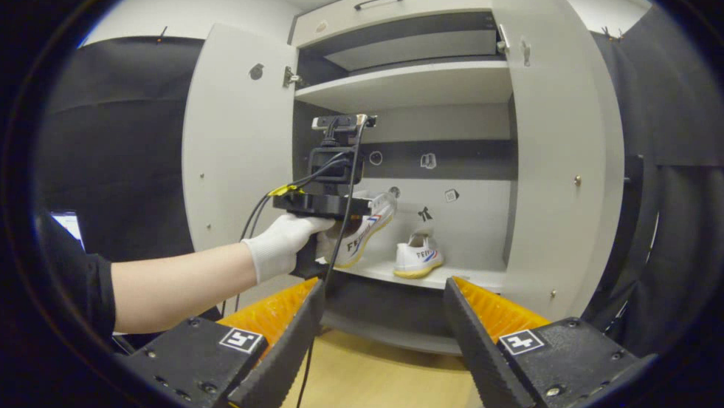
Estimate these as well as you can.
**Question:** Of the shoe cabinet near (418, 85) and the point at (485, 120), which has the smaller depth? Tell me briefly.
**Answer:** The shoe cabinet near (418, 85), I think.

**Question:** Which has the lower depth value, the point at (226, 35) or the point at (331, 98)? Answer in a sentence.
**Answer:** The nearer one is the point at (226, 35).

**Question:** I need to know if the point at (280, 238) is closer than 20 cm to the camera.
**Answer:** No.

**Question:** how far away is the point at (463, 191) from the camera in this shot
Answer in a sentence.
**Answer:** The point at (463, 191) sits about 61.3 cm away.

**Question:** which of the point at (253, 343) and the point at (440, 361) does the camera see from farther away
Answer in a sentence.
**Answer:** That's the point at (440, 361).

**Question:** What distance is there between the shoe cabinet near (418, 85) and the point at (485, 120)? Tell me briefly.
**Answer:** Somewhere around 24.6 cm.

